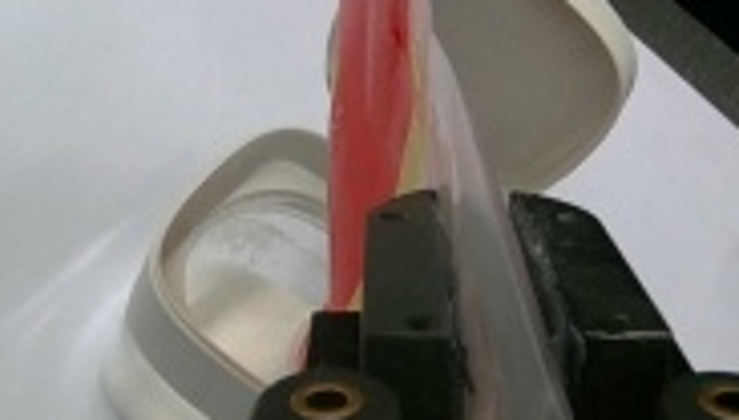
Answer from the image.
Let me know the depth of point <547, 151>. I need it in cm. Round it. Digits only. 23
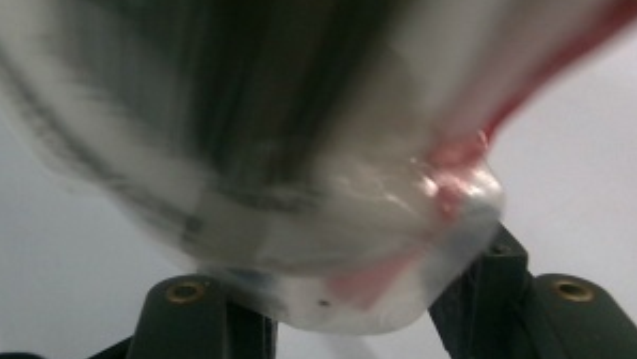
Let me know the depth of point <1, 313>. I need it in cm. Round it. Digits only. 13
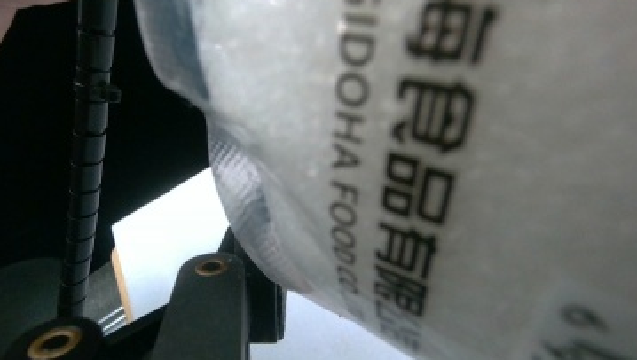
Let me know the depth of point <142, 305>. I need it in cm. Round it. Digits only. 30
